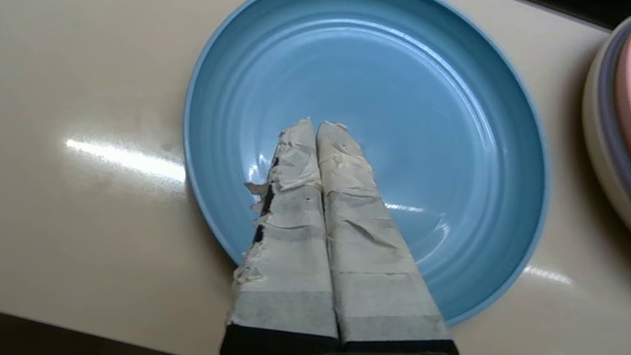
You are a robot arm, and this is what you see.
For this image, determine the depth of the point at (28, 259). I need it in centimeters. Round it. Roughly 19 cm.
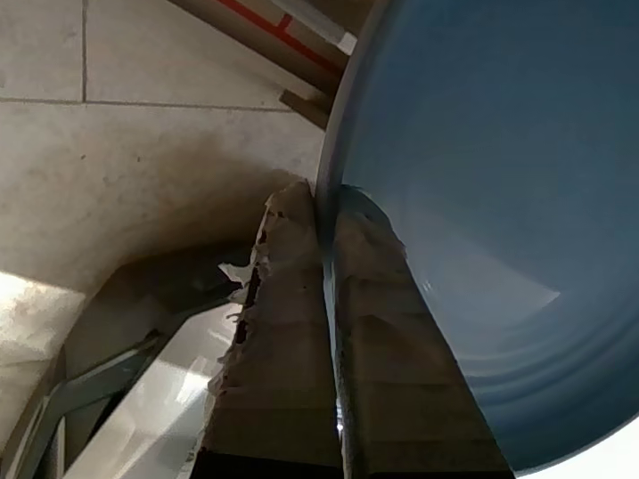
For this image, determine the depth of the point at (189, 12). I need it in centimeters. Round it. Roughly 50 cm.
